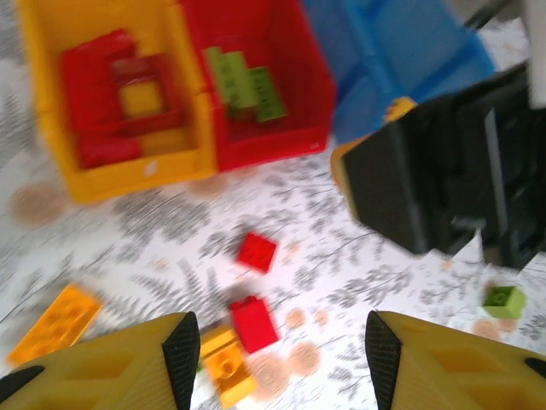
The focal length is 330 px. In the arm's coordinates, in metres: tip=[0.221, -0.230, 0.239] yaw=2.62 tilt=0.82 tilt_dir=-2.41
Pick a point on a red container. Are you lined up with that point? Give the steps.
Red container: at (270, 30)
Going straight down, the gripper lands at: (203, 318)
Error right in the picture ~ 0.055 m
Error up in the picture ~ 0.310 m
Picture right, in the arm's axes = (cos(yaw), sin(yaw)) = (cos(2.62), sin(2.62)) = (-0.867, 0.498)
Picture up, in the arm's axes = (-sin(yaw), cos(yaw)) = (-0.498, -0.867)
Move = error right * picture right + error up * picture up = 0.055 * (-0.867, 0.498) + 0.310 * (-0.498, -0.867) = (-0.202, -0.241) m
New position = tip + move = (0.221, -0.230) + (-0.202, -0.241) = (0.019, -0.471) m
Length of the move = sqrt((-0.202)**2 + (-0.241)**2) = 0.314 m
Lined up (within 0.02 m)? 0.314 >= 0.02, so no
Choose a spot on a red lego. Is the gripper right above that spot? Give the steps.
Red lego: at (251, 316)
Going straight down, the gripper lands at: (203, 318)
Error right in the picture ~ 0.037 m
Error up in the picture ~ 0.002 m
Picture right, in the arm's axes = (cos(yaw), sin(yaw)) = (cos(2.62), sin(2.62)) = (-0.867, 0.498)
Picture up, in the arm's axes = (-sin(yaw), cos(yaw)) = (-0.498, -0.867)
Move = error right * picture right + error up * picture up = 0.037 * (-0.867, 0.498) + 0.002 * (-0.498, -0.867) = (-0.033, 0.017) m
New position = tip + move = (0.221, -0.230) + (-0.033, 0.017) = (0.188, -0.213) m
Length of the move = sqrt((-0.033)**2 + 0.017**2) = 0.037 m
Lined up (within 0.02 m)? 0.037 >= 0.02, so no
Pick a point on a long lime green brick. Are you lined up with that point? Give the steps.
Long lime green brick: at (505, 302)
Going straight down, the gripper lands at: (203, 318)
Error right in the picture ~ 0.327 m
Error up in the picture ~ 0.011 m
Picture right, in the arm's axes = (cos(yaw), sin(yaw)) = (cos(2.62), sin(2.62)) = (-0.867, 0.498)
Picture up, in the arm's axes = (-sin(yaw), cos(yaw)) = (-0.498, -0.867)
Move = error right * picture right + error up * picture up = 0.327 * (-0.867, 0.498) + 0.011 * (-0.498, -0.867) = (-0.289, 0.153) m
New position = tip + move = (0.221, -0.230) + (-0.289, 0.153) = (-0.068, -0.077) m
Length of the move = sqrt((-0.289)**2 + 0.153**2) = 0.327 m
Lined up (within 0.02 m)? 0.327 >= 0.02, so no
